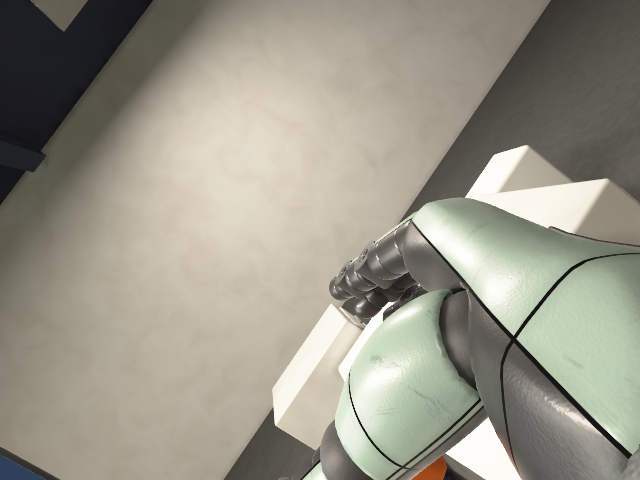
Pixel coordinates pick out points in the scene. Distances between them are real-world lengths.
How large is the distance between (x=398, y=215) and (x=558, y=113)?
1.866 metres

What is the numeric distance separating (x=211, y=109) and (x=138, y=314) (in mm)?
2098

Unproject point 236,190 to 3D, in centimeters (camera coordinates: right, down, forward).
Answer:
(-82.1, -48.7, 406.7)

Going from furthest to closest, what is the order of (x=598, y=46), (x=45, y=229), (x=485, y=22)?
1. (x=485, y=22)
2. (x=45, y=229)
3. (x=598, y=46)

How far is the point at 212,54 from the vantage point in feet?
13.086

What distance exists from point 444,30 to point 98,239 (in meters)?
4.046

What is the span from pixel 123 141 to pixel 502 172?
3450 mm

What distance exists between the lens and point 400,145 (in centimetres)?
428.8

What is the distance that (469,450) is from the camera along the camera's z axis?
0.541m

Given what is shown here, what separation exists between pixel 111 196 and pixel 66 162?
0.497 meters

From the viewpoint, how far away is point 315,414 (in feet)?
6.670

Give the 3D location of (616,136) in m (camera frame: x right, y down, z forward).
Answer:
(1.443, -0.504, 2.014)

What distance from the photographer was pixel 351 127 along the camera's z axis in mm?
4208

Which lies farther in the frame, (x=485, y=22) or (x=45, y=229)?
(x=485, y=22)

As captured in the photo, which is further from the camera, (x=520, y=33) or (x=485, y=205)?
(x=520, y=33)

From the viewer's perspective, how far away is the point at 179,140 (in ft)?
13.037

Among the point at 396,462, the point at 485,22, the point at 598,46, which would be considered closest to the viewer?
the point at 396,462

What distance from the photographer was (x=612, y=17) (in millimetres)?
2871

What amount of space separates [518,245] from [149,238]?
4.230 metres

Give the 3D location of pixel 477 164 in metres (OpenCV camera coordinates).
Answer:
(1.290, -0.618, 3.389)

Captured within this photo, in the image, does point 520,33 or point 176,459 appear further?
point 520,33

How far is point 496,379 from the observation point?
0.224ft

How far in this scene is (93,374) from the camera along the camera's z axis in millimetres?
3939
